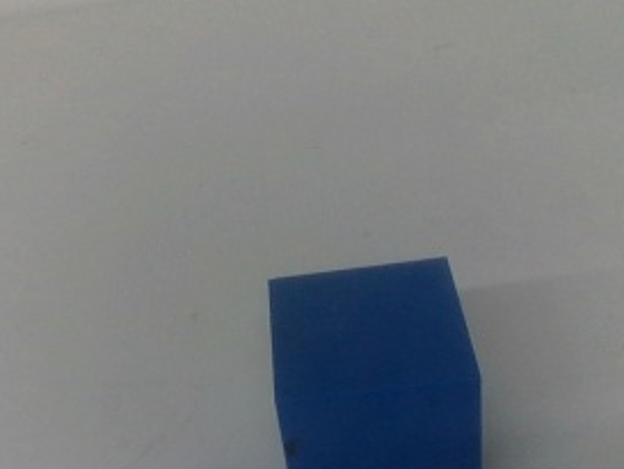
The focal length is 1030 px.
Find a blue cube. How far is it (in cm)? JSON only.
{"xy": [378, 385], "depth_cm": 23.2}
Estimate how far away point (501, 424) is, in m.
0.288
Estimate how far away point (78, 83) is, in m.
0.503
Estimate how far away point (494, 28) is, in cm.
48.5
